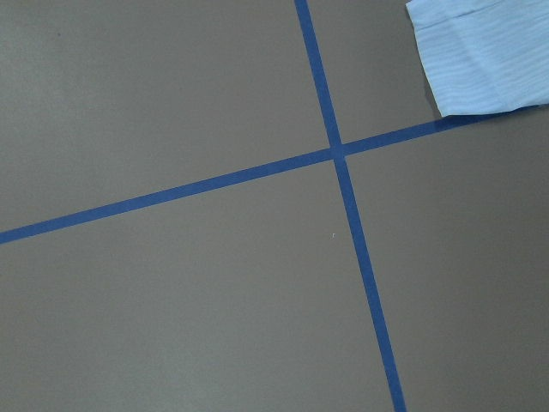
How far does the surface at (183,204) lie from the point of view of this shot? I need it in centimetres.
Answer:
Roughly 35.0 centimetres
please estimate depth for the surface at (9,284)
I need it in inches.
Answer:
Roughly 14.4 inches
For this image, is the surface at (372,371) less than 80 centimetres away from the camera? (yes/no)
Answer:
Yes
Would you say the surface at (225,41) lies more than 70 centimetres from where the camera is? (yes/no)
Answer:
No
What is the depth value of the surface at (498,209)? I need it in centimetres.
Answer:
Roughly 33.0 centimetres
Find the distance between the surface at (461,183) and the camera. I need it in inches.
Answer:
Roughly 13.0 inches
